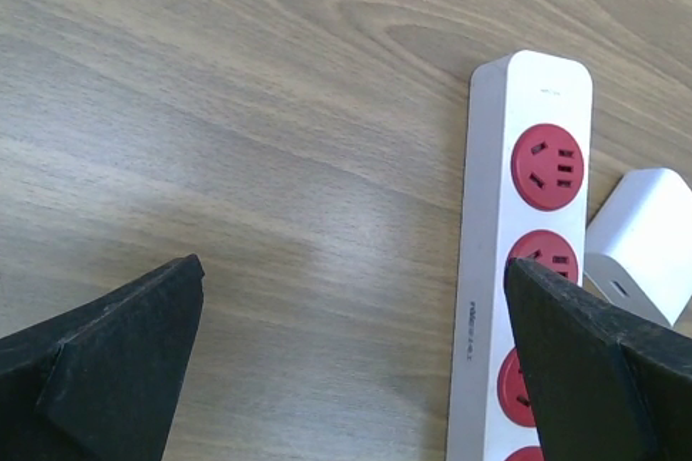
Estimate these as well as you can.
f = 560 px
Would nudging the power strip a little to the left in the camera's view make the gap between the power strip and the gripper smaller or larger?

smaller

Does a band rising from the image's bottom edge touch the white adapter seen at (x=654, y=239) before it touches the power strip?

yes

In normalised coordinates running from -1 at the right edge to +1 at the left edge, is the power strip's horizontal coordinate positive or negative?

negative

